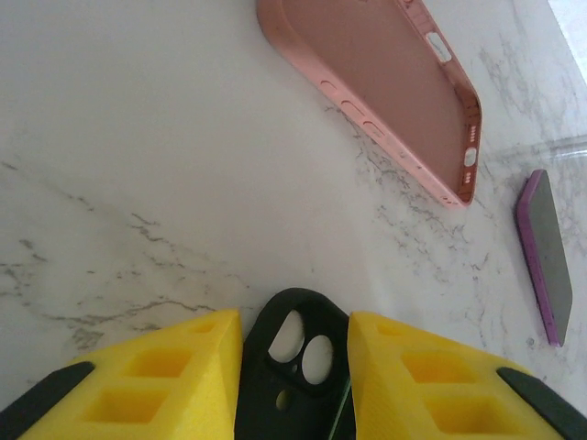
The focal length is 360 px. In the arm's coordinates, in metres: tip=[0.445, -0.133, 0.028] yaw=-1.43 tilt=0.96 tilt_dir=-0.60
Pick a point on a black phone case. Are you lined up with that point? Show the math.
Black phone case: at (292, 371)
Where the gripper would land, going straight down: (270, 325)
Gap right in the picture ≈ 0.011 m
Gap up in the picture ≈ -0.016 m
Picture right, in the arm's axes = (cos(yaw), sin(yaw)) = (cos(-1.43), sin(-1.43)) = (0.140, -0.990)
Picture up, in the arm's axes = (-sin(yaw), cos(yaw)) = (0.990, 0.140)
Move = gap right × picture right + gap up × picture up = 0.011 × (0.140, -0.990) + (-0.016) × (0.990, 0.140) = (-0.014, -0.013) m
Target = tip + move = (0.445, -0.133) + (-0.014, -0.013) = (0.431, -0.146) m
Distance to move = √((-0.014)² + (-0.013)²) = 0.019 m
Lined up (within 0.02 m)? 0.019 < 0.02, so yes
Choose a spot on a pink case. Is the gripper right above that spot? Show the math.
Pink case: at (385, 82)
Where the gripper would land, going straight down: (270, 325)
Gap right in the picture ≈ 0.063 m
Gap up in the picture ≈ 0.098 m
Picture right, in the arm's axes = (cos(yaw), sin(yaw)) = (cos(-1.43), sin(-1.43)) = (0.140, -0.990)
Picture up, in the arm's axes = (-sin(yaw), cos(yaw)) = (0.990, 0.140)
Move = gap right × picture right + gap up × picture up = 0.063 × (0.140, -0.990) + 0.098 × (0.990, 0.140) = (0.106, -0.049) m
Target = tip + move = (0.445, -0.133) + (0.106, -0.049) = (0.551, -0.182) m
Distance to move = √(0.106² + (-0.049)²) = 0.117 m
Lined up (within 0.02 m)? 0.117 ≥ 0.02, so no
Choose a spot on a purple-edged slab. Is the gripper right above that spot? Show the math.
Purple-edged slab: at (546, 261)
Where the gripper would land, going straight down: (270, 325)
Gap right in the picture ≈ 0.276 m
Gap up in the picture ≈ 0.023 m
Picture right, in the arm's axes = (cos(yaw), sin(yaw)) = (cos(-1.43), sin(-1.43)) = (0.140, -0.990)
Picture up, in the arm's axes = (-sin(yaw), cos(yaw)) = (0.990, 0.140)
Move = gap right × picture right + gap up × picture up = 0.276 × (0.140, -0.990) + 0.023 × (0.990, 0.140) = (0.061, -0.270) m
Target = tip + move = (0.445, -0.133) + (0.061, -0.270) = (0.506, -0.403) m
Distance to move = √(0.061² + (-0.270)²) = 0.277 m
Lined up (within 0.02 m)? 0.277 ≥ 0.02, so no
